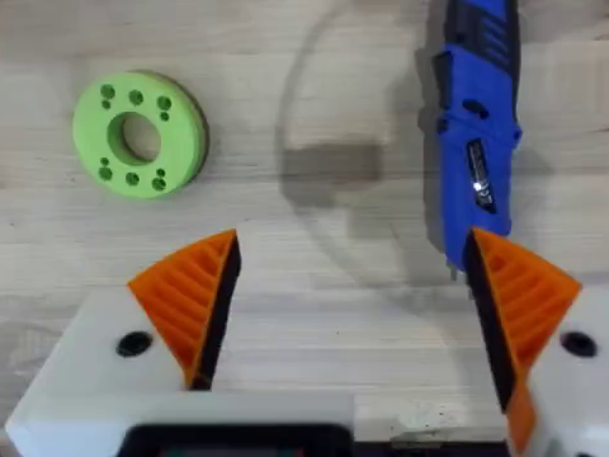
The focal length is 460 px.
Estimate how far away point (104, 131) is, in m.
0.32
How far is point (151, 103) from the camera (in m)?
0.31
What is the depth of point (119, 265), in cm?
37.7
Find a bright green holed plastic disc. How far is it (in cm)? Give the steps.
Position in the image: (131, 93)
Edge pixels: (74, 135), (206, 135)
Size in pixels = 206 − 74 = 132 px
Actual size ≈ 9.1 cm
Depth = focal length × actual size ÷ size in pixels = 460 × 9.1 ÷ 132 = 31.7 cm
